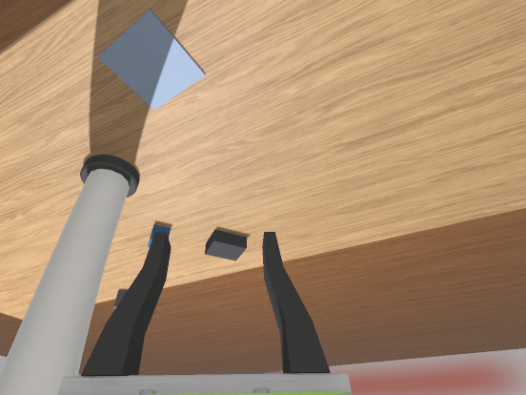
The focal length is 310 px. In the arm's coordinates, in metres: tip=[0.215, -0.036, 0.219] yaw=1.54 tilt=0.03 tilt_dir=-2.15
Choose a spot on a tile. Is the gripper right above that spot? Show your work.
Tile: pixel (151, 61)
Spot straight below the gripper: (235, 11)
Error right in the picture ≈ -0.099 m
Error up in the picture ≈ -0.057 m
Picture right, in the arm's axes = (cos(yaw), sin(yaw)) = (cos(1.54), sin(1.54)) = (0.031, 1.000)
Picture up, in the arm's axes = (-sin(yaw), cos(yaw)) = (-1.000, 0.031)
Move = error right × picture right + error up × picture up = -0.099 × (0.031, 1.000) + (-0.057) × (-1.000, 0.031) = (0.054, -0.101) m
Target = tip + move = (0.215, -0.036) + (0.054, -0.101) = (0.269, -0.137) m
Length of the move = √(0.054² + (-0.101)²) = 0.115 m
Lined up (within 0.02 m)? 0.115 ≥ 0.02, so no
